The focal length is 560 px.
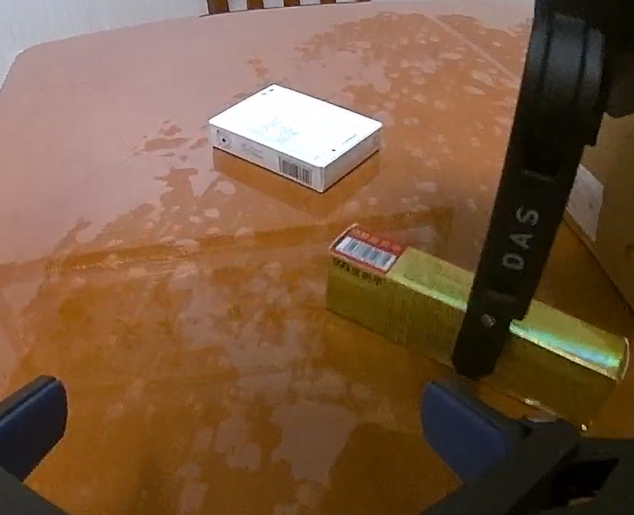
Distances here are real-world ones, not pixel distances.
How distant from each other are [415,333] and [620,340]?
9.0 cm

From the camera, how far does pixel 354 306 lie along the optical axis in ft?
0.840

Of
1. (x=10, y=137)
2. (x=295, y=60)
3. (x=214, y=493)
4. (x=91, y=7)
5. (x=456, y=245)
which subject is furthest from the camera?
(x=91, y=7)

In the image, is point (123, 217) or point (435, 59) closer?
point (123, 217)

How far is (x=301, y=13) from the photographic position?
61.1cm

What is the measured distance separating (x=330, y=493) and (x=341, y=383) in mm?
52

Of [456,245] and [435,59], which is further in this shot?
[435,59]

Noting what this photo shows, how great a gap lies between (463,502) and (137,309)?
0.729 ft

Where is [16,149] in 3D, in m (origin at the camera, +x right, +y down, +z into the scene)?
(-0.227, -0.083, 0.380)

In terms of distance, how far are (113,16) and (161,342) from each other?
104.3 cm

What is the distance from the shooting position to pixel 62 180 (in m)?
0.349

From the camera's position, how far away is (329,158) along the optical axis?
333 mm

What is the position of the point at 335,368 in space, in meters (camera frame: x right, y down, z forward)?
(0.009, 0.048, 0.244)

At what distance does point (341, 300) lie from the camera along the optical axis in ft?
0.845

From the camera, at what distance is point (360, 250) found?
0.247 meters

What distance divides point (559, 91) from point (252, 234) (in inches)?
8.43

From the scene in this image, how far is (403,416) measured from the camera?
22.5 centimetres

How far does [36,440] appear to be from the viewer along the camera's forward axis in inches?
4.41

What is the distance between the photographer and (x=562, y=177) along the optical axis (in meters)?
0.133

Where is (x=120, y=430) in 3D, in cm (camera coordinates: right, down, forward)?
(-7.9, 7.1, 21.4)

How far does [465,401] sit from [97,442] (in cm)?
15.5

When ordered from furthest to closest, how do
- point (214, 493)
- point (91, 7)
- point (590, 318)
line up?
point (91, 7), point (590, 318), point (214, 493)

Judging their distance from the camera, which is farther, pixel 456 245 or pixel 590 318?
pixel 456 245
